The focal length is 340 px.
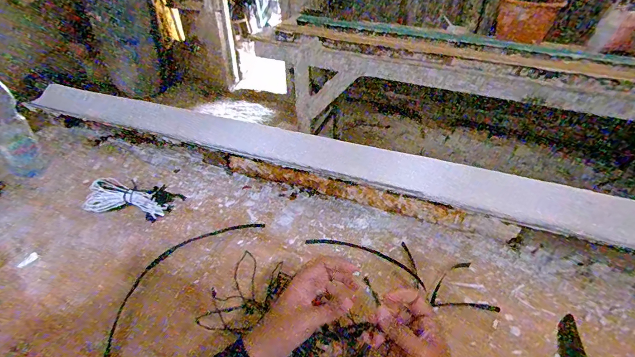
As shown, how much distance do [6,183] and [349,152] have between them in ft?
2.37

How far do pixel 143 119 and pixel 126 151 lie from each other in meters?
0.27

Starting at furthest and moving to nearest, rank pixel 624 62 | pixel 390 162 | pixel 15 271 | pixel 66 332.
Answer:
pixel 624 62 > pixel 390 162 > pixel 15 271 > pixel 66 332

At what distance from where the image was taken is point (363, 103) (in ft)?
5.11

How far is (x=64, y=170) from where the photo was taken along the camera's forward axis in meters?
0.74

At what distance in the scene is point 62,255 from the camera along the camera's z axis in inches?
20.98

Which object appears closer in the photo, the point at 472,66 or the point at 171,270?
the point at 171,270

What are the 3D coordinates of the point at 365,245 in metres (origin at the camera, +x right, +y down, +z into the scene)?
(0.081, 0.112, 0.571)

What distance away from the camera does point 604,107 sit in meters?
1.20

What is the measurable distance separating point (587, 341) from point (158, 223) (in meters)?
0.66

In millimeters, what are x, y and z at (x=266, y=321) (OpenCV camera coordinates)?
(-67, 188, 446)

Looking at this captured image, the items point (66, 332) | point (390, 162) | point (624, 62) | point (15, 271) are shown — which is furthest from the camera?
point (624, 62)

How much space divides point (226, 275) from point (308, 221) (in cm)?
17.1

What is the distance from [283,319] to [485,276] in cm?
31.1

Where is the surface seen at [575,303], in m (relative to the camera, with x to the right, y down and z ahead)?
(0.367, 0.177, 0.482)

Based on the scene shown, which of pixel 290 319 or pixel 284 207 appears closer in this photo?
pixel 290 319

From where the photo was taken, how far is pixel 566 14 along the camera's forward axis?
4.989ft

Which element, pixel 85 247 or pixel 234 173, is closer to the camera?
pixel 85 247

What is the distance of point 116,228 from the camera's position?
1.875ft

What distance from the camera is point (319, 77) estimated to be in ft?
5.13

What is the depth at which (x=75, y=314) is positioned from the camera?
0.46 metres

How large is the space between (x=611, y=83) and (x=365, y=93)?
0.87 metres

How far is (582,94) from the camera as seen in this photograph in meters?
1.20
